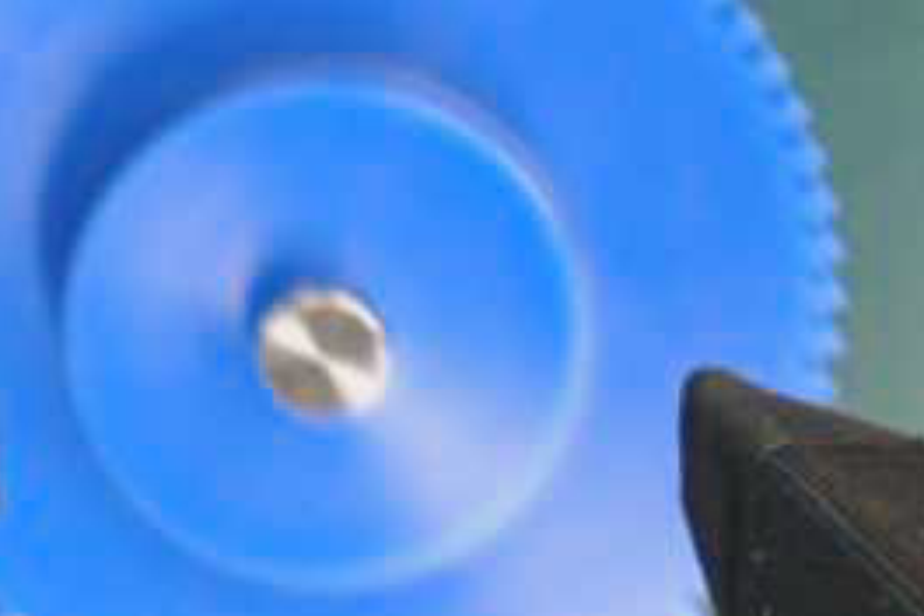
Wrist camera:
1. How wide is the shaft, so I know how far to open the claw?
approximately 1.2 cm
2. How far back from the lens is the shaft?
approximately 21.3 cm
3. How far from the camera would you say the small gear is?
approximately 21.4 cm
